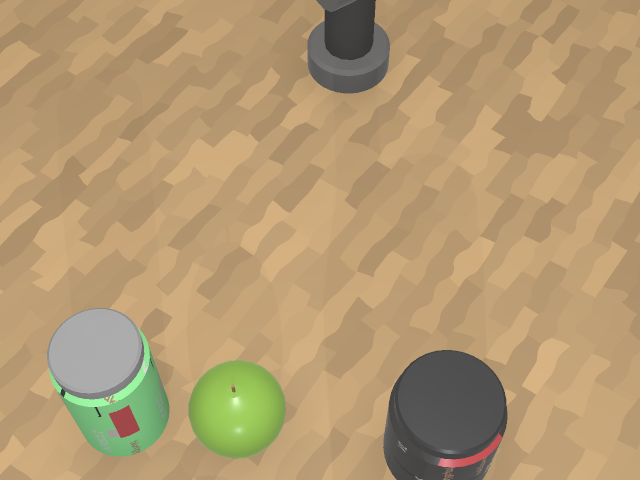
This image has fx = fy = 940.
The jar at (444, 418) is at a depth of 68cm.
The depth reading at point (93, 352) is 68cm.
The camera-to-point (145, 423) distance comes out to 74cm.
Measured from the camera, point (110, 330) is 69cm away.
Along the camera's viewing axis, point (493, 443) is 69cm out.
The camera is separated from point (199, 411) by 73cm.
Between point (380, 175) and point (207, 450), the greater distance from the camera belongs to point (380, 175).
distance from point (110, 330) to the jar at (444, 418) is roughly 25cm
